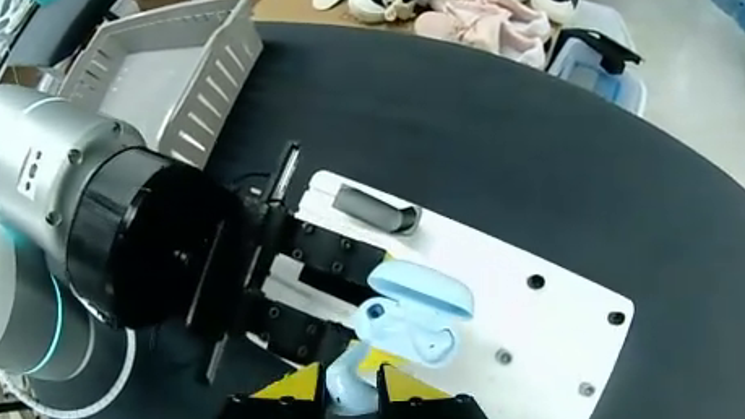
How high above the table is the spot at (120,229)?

Its height is 7.8 inches.

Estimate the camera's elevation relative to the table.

The camera is at 10.6 inches.

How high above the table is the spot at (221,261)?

Its height is 5.2 inches.

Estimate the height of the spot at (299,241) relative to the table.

Its height is 4.6 inches.

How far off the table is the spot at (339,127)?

It's 0.0 inches up.

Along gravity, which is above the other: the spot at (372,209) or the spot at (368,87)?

It's the spot at (372,209).

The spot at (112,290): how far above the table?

Its height is 7.6 inches.

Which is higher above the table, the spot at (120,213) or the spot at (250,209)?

It's the spot at (120,213).

